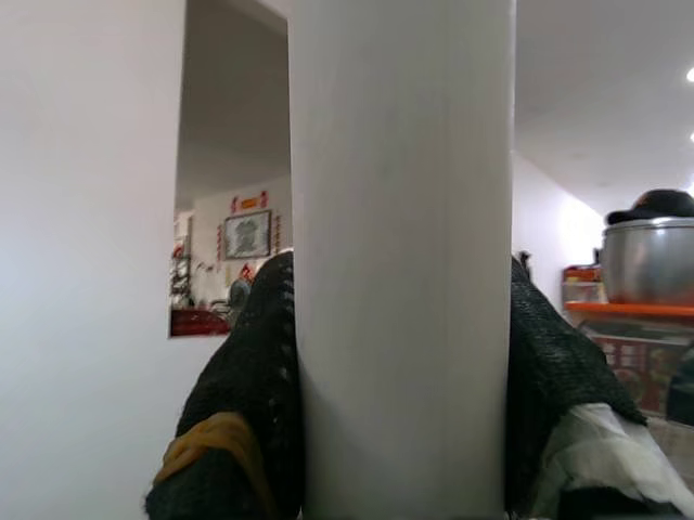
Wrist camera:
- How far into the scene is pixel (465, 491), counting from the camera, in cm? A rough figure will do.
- 6 cm
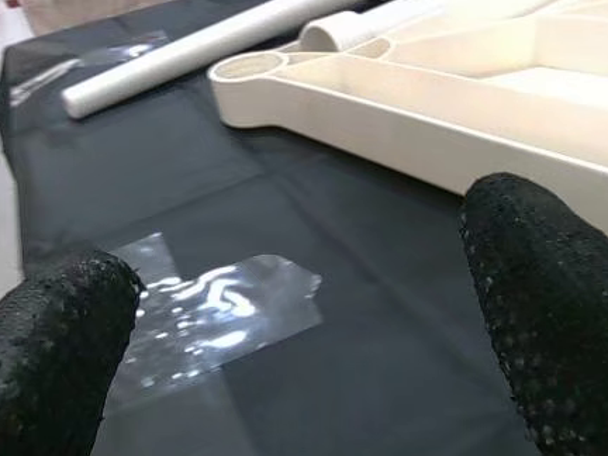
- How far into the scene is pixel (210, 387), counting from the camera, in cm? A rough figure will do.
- 21 cm
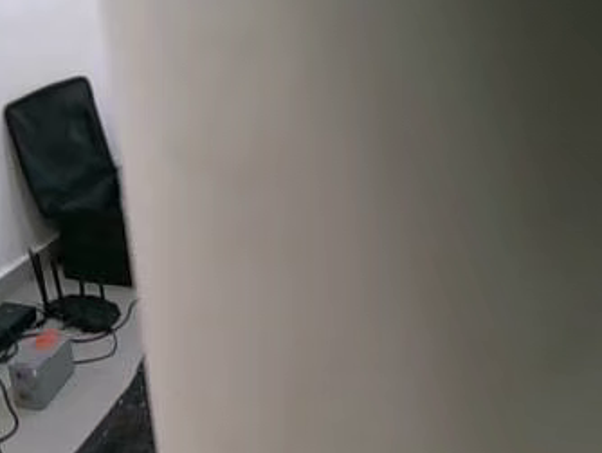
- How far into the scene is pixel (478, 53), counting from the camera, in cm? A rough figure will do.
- 5 cm
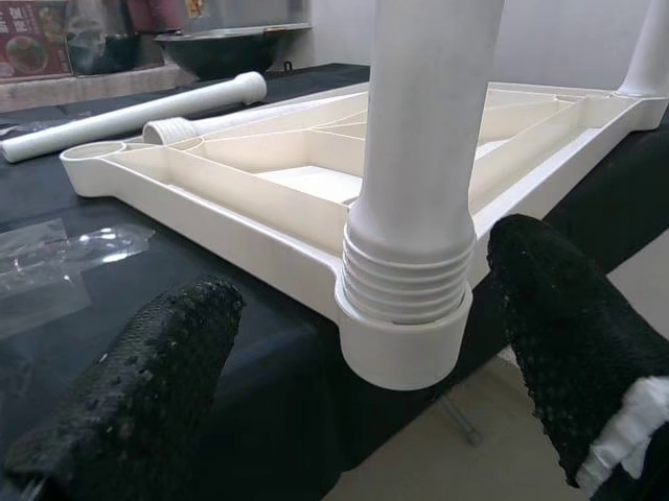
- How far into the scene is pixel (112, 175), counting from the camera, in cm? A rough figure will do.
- 35 cm
